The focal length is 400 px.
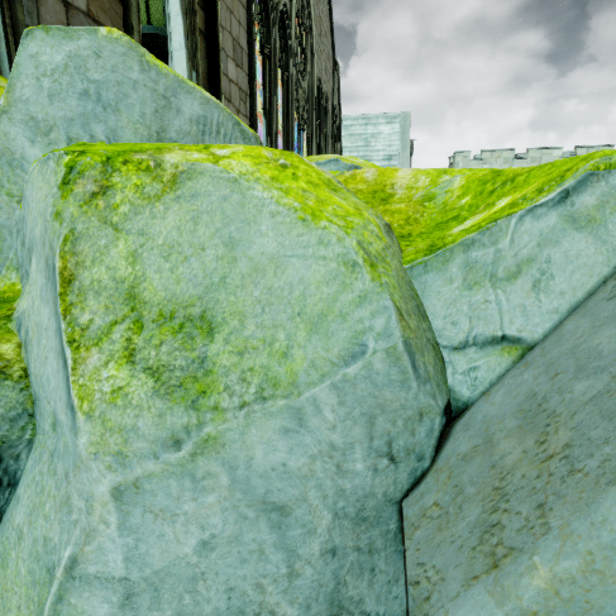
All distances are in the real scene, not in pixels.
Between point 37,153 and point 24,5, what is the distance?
1.73 metres

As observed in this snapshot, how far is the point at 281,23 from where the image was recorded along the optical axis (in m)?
12.4

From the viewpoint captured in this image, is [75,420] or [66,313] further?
[66,313]

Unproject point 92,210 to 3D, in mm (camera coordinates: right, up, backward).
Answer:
(-810, 364, -1492)

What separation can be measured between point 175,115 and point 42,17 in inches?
72.3

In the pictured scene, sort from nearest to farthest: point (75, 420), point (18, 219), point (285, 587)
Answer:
point (75, 420)
point (285, 587)
point (18, 219)

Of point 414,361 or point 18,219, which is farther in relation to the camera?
point 18,219

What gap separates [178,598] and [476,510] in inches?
37.6

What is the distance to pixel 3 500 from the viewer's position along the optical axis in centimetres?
151

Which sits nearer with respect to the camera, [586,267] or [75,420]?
[75,420]

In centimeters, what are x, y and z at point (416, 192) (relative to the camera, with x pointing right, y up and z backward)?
(67, 72, -260)

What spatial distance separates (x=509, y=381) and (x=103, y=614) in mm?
1549

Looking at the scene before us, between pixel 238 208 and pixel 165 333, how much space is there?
542 millimetres

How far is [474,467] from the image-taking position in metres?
1.30

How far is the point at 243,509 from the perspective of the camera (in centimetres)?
125

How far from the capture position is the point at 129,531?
1.17 metres

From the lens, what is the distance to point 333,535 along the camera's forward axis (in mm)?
1383

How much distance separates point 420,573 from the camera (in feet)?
3.80

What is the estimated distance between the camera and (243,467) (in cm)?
123

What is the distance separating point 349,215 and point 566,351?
0.86 metres

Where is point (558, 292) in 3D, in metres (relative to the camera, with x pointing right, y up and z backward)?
(0.92, 0.05, -1.54)

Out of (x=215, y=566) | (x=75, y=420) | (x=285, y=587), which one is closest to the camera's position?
(x=75, y=420)

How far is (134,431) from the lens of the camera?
1.17 meters
